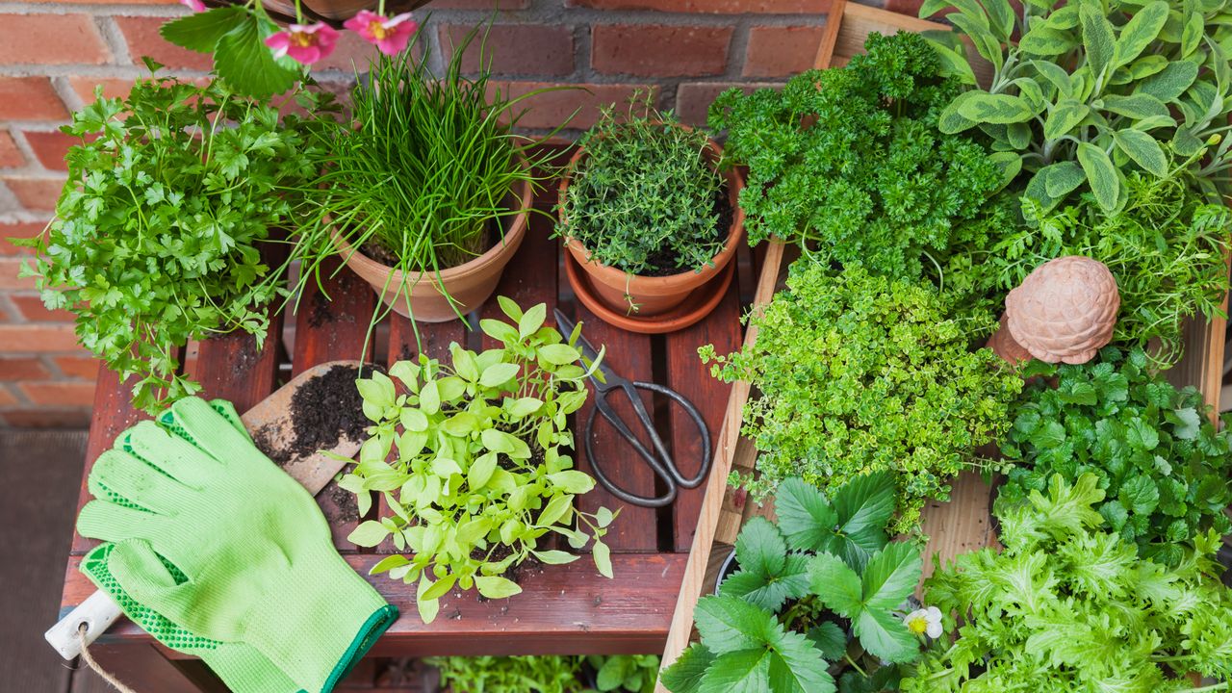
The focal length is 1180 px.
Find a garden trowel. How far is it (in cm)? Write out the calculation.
Position in the image: (269, 443)
Edge pixels: (56, 650), (361, 364)
Size in pixels = sqrt((361 - 56)^2 + (650 - 364)^2) = 418 px
Actual size ≈ 30.4 cm
Depth = focal length * actual size / size in pixels = 1180 * 30.4 / 418 = 85.8 cm
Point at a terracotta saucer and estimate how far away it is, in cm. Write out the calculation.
Position in the image: (662, 320)
Edge pixels: (577, 299), (717, 305)
Size in pixels = sqrt((717 - 577)^2 + (305 - 299)^2) = 140 px
Actual size ≈ 10.6 cm
Depth = focal length * actual size / size in pixels = 1180 * 10.6 / 140 = 89.3 cm
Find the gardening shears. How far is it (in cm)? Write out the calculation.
Position in the image: (610, 413)
Edge pixels: (555, 310), (677, 492)
Size in pixels = sqrt((677 - 555)^2 + (492 - 310)^2) = 219 px
Actual size ≈ 16.0 cm
Depth = focal length * actual size / size in pixels = 1180 * 16.0 / 219 = 86.2 cm
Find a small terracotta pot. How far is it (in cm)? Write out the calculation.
Position in the image: (451, 280)
Edge pixels: (374, 290), (525, 236)
Size in pixels = sqrt((525 - 374)^2 + (290 - 236)^2) = 160 px
Actual size ≈ 11.4 cm
Depth = focal length * actual size / size in pixels = 1180 * 11.4 / 160 = 84.1 cm
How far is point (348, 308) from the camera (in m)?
0.92
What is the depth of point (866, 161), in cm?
81.5
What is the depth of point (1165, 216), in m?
0.82
